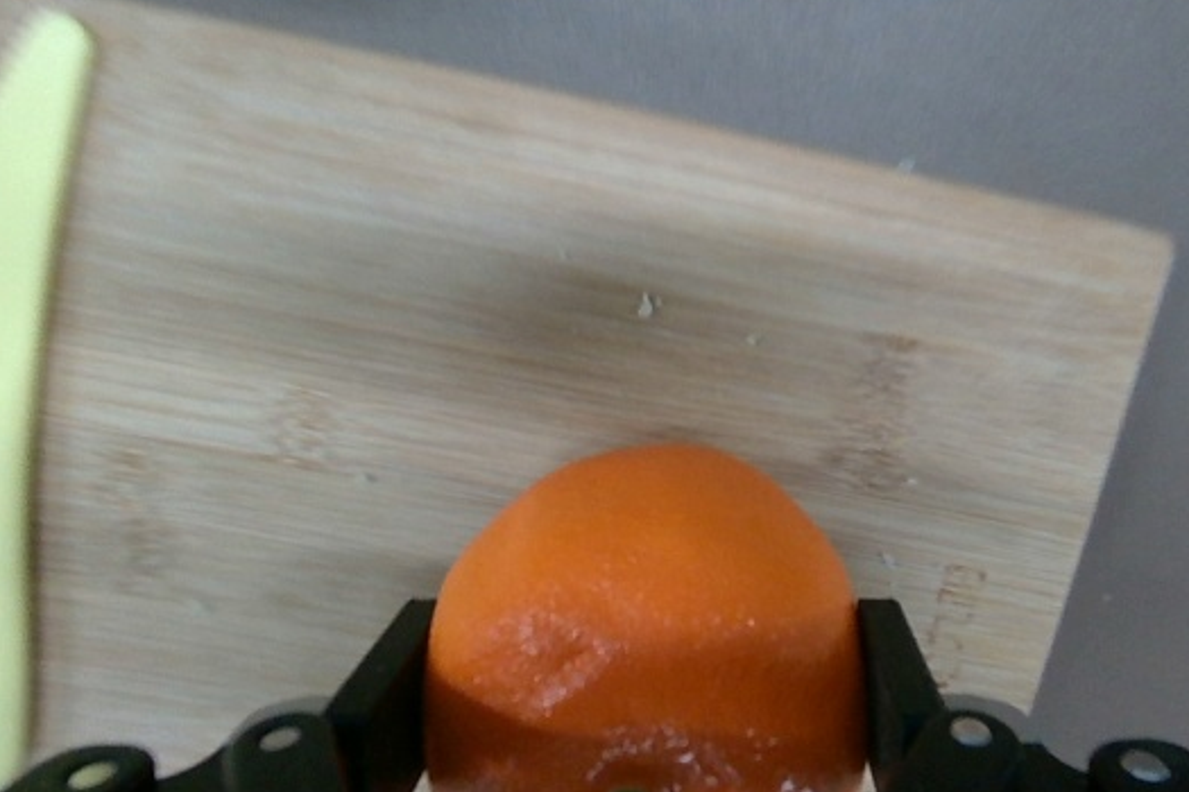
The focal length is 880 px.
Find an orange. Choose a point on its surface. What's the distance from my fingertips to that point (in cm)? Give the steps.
Where the fingertips would meet: pixel (651, 633), depth: about 16.4 cm
Orange: pixel (646, 643), depth: about 12.3 cm
Ahead = object depth - fingertip depth = 12.3 - 16.4 = -4.1 cm
Right of the fingertips: about 0.2 cm
Down from the fingertips: about -1.4 cm
Distance = sqrt(ahead^2 + right^2 + down^2) = sqrt((-4.1)^2 + 0.2^2 + (-1.4)^2) = 4.3 cm
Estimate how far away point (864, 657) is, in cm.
14.2
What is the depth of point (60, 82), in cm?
17.1
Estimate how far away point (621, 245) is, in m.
0.185
